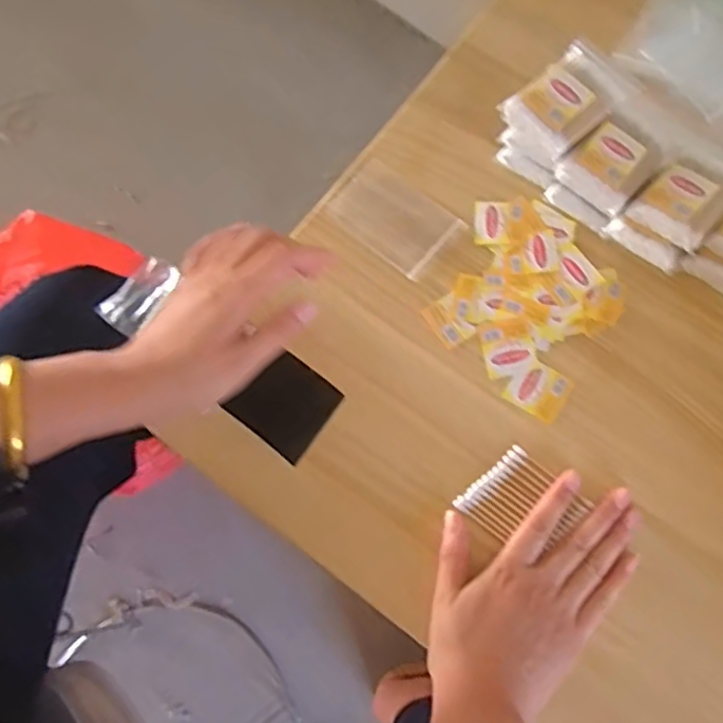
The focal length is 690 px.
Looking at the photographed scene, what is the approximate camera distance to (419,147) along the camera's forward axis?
0.572 meters

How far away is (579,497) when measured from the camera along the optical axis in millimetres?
471

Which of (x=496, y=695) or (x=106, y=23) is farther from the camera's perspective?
(x=106, y=23)

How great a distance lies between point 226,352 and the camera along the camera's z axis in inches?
16.43

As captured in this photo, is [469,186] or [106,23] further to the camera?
[106,23]

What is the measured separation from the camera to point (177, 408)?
42.5 cm

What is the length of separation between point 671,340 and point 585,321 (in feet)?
0.224

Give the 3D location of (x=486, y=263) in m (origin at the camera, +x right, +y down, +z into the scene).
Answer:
(0.101, -0.079, 0.541)

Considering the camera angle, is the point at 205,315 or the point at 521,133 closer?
the point at 205,315

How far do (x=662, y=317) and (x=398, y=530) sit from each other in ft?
0.850

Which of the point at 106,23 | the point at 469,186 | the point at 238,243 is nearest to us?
the point at 238,243

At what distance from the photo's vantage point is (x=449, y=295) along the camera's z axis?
0.537 m

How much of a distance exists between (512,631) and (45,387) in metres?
0.310

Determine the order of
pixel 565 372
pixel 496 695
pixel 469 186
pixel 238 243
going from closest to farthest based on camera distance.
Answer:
pixel 496 695 < pixel 238 243 < pixel 565 372 < pixel 469 186

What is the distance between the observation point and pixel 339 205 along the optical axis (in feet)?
1.862

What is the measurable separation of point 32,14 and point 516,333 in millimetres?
1169

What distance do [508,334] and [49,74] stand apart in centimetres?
109.3

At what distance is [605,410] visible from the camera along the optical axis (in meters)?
0.496

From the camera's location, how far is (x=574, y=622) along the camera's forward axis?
0.440 m

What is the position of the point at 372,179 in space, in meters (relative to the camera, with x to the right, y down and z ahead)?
(0.010, -0.153, 0.571)

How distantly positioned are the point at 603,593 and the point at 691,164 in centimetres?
32.0

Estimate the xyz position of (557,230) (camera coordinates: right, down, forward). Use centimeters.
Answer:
(15.9, -10.6, 53.9)

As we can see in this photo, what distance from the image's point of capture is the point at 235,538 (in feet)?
3.278
